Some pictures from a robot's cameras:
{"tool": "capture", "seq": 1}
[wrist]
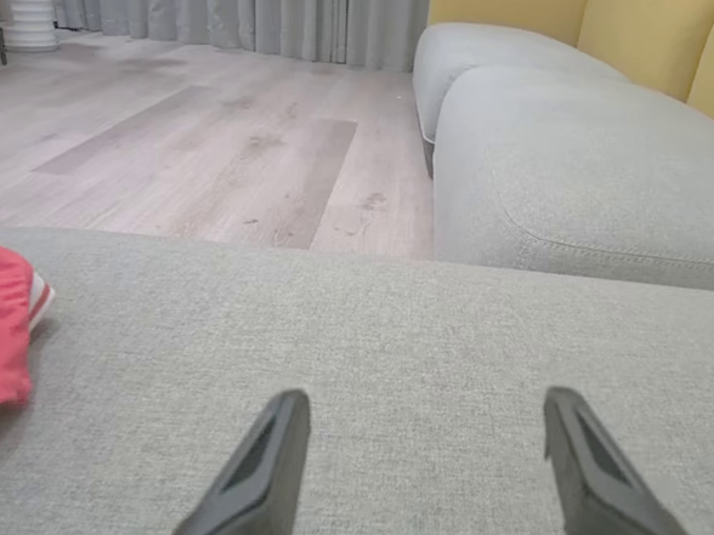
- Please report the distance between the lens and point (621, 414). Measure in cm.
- 23.9 centimetres
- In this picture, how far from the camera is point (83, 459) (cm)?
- 21.1 centimetres
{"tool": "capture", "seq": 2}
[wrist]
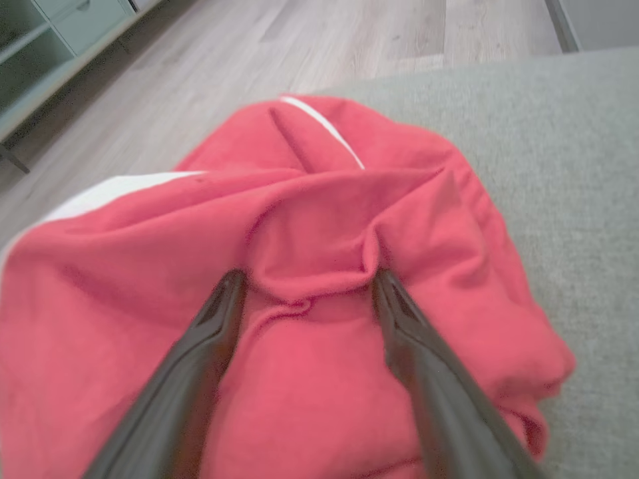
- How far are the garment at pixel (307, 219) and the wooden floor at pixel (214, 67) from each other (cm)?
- 145.9 centimetres
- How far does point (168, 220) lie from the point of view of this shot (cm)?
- 9.6 centimetres
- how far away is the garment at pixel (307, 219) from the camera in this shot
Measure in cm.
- 10.1 centimetres
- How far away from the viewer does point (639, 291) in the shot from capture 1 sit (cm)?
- 38.1 centimetres
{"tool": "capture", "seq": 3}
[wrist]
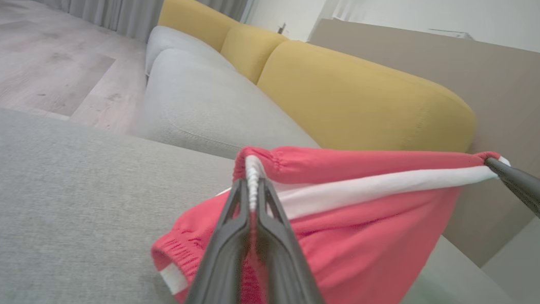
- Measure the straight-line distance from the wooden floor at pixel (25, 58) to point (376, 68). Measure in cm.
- 170.8 centimetres
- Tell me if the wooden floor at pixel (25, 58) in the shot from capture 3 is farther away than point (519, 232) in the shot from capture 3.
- yes
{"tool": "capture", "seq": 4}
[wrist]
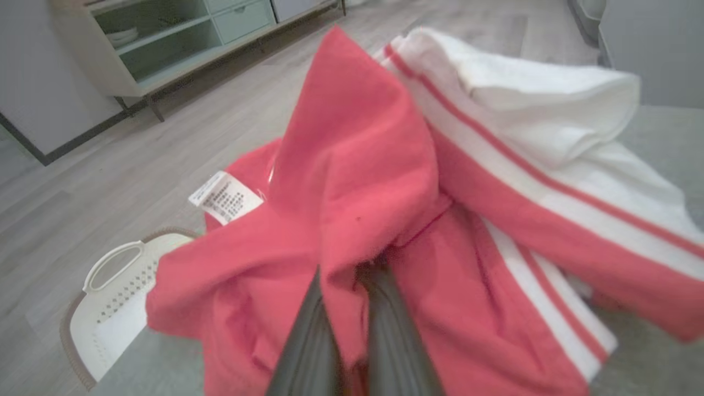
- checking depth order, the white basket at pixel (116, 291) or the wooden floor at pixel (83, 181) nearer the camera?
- the white basket
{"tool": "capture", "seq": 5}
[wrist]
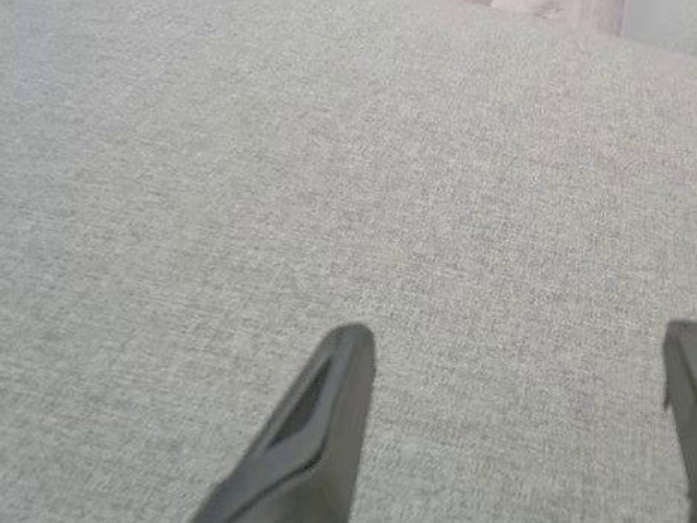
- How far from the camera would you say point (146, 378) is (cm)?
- 17.7 centimetres
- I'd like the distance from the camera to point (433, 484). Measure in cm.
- 15.5 centimetres
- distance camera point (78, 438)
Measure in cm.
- 16.7 centimetres
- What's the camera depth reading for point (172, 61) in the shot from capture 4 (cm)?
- 139.7 centimetres
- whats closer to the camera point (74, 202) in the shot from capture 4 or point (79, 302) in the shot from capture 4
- point (79, 302) in the shot from capture 4
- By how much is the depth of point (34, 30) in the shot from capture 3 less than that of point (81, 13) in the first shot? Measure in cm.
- 195.1 centimetres
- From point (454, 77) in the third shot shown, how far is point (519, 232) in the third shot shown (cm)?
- 57.1 centimetres
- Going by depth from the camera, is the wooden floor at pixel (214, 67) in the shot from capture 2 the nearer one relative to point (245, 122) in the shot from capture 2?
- no
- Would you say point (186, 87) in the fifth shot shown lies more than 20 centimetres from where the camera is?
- yes
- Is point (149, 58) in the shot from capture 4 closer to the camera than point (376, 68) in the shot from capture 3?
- no
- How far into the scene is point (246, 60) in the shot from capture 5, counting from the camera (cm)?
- 30.2 centimetres
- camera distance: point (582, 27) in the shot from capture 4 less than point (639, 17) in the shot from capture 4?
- no
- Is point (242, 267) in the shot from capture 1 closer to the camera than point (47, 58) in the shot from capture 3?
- yes
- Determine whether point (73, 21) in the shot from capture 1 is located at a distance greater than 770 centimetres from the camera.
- no
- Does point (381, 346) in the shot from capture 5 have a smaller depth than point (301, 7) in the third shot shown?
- yes
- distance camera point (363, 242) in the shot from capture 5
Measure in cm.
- 21.3 centimetres
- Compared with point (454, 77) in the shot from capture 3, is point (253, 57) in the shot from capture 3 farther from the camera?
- yes
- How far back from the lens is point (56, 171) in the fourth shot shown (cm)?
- 113.7 centimetres
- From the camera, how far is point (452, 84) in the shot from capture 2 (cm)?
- 23.5 centimetres
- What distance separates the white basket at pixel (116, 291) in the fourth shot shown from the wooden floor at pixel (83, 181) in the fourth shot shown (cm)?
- 87.6 centimetres
